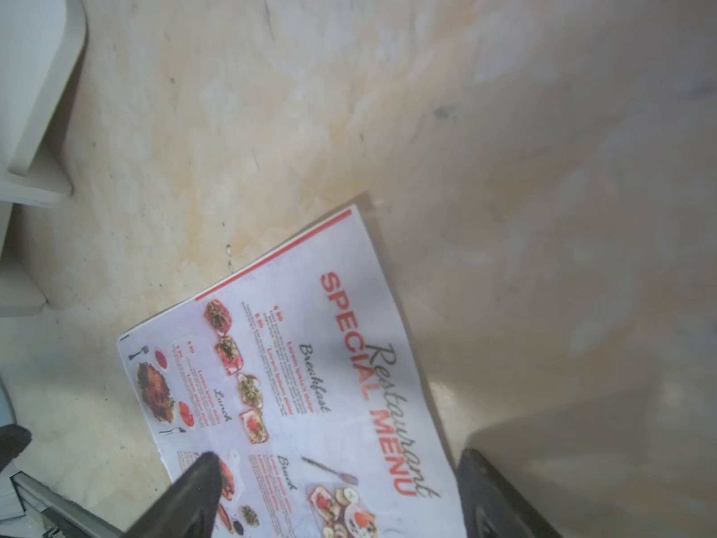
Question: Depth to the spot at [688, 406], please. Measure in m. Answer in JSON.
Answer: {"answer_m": 0.066}

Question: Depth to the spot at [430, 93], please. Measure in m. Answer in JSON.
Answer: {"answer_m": 0.079}

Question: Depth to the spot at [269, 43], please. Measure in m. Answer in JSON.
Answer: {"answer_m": 0.097}

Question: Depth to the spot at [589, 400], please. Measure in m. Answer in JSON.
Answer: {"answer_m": 0.074}

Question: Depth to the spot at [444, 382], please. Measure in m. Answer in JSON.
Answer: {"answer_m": 0.090}

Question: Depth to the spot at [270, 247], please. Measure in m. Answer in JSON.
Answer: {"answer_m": 0.113}

